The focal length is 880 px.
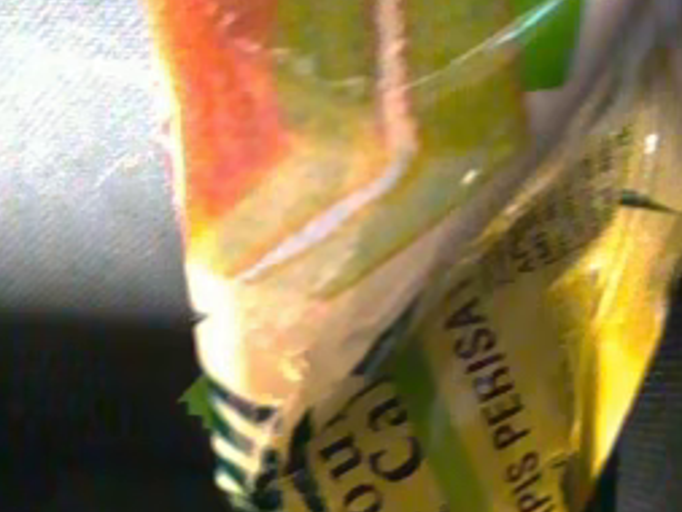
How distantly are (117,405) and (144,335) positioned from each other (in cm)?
1.5

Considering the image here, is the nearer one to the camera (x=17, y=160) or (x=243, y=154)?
(x=243, y=154)

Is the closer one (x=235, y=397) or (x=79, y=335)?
(x=235, y=397)

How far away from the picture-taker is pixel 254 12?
0.226 feet

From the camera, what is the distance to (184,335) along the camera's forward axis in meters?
0.118

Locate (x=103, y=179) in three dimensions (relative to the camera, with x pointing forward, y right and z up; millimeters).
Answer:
(104, -29, 9)

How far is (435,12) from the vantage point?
0.231 feet

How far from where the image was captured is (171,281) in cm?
11.3

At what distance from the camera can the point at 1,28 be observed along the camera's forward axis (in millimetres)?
93

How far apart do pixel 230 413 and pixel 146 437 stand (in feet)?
0.180

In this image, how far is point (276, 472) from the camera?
0.274 feet

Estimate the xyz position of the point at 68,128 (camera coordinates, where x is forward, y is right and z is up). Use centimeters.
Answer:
(10.0, -3.2, 1.5)

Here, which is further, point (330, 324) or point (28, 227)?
point (28, 227)

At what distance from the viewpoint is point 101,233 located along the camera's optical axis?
0.356 feet

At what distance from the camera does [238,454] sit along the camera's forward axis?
83 mm

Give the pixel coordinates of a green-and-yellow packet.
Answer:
(467, 238)

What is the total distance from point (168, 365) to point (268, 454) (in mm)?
43

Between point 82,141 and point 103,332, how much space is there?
2.9 cm
